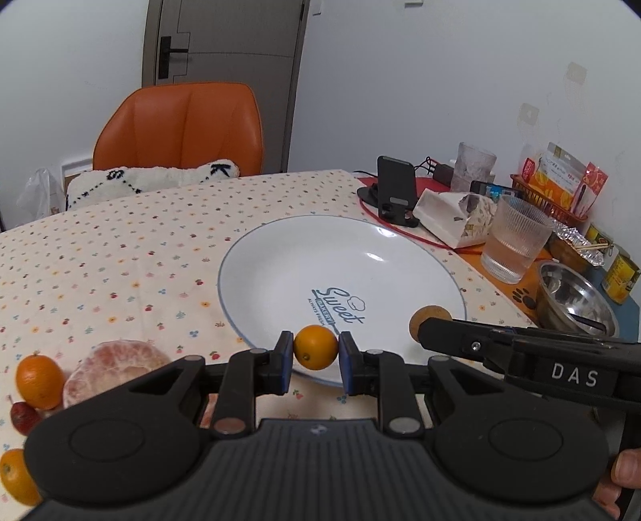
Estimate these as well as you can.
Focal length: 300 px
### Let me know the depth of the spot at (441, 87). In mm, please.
795 millimetres

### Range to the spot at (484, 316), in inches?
10.9 inches

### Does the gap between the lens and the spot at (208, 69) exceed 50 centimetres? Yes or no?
yes

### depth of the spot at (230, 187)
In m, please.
0.448 metres

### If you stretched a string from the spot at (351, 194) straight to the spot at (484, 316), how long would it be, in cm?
29.7 centimetres

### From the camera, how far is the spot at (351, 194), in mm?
486 millimetres

